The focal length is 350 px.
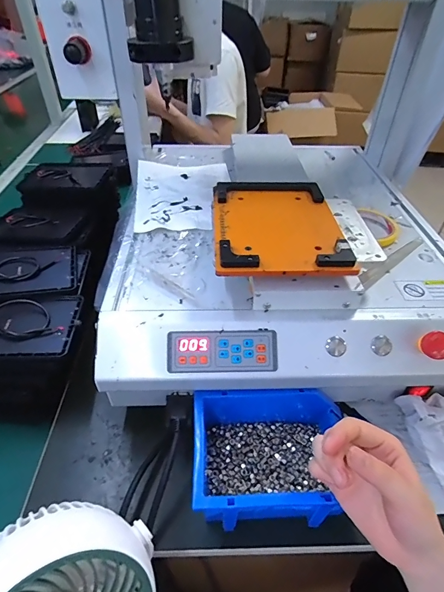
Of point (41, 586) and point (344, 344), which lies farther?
point (344, 344)

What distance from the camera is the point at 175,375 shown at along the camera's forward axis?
14.32 inches

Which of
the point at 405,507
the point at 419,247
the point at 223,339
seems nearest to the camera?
the point at 405,507

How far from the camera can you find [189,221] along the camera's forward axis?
519 mm

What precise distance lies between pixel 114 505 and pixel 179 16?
56.5 cm

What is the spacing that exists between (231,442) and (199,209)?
340 mm

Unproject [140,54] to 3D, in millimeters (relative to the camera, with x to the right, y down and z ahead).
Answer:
(-98, -290, 415)

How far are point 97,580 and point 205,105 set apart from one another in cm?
132.4

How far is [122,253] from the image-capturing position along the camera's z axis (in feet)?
1.53

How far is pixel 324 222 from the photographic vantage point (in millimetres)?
436

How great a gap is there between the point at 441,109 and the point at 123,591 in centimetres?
74.5

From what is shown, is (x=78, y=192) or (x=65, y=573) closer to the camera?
(x=65, y=573)

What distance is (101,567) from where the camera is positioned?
0.25 metres

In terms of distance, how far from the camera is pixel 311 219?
44.2 cm

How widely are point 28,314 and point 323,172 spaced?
56.6 centimetres

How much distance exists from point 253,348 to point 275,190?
25.1 cm

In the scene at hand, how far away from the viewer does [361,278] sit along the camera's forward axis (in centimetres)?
41.6

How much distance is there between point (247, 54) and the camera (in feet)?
7.78

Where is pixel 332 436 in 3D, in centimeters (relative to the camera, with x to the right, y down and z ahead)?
(8.5, 10.8, 26.6)

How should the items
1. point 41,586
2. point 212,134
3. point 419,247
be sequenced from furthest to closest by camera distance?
1. point 212,134
2. point 419,247
3. point 41,586

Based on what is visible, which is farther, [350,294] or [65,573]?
[350,294]

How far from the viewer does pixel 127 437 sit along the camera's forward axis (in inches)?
17.03

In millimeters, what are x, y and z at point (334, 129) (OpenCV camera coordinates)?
(822, -1212, 2515)
